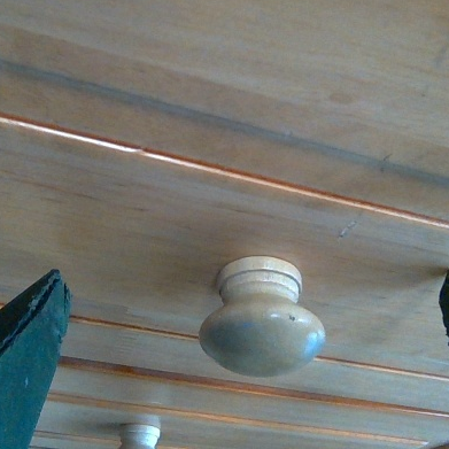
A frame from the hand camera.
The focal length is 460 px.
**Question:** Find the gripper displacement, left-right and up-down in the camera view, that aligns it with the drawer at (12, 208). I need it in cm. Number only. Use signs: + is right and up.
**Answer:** [-4.5, +2.1]

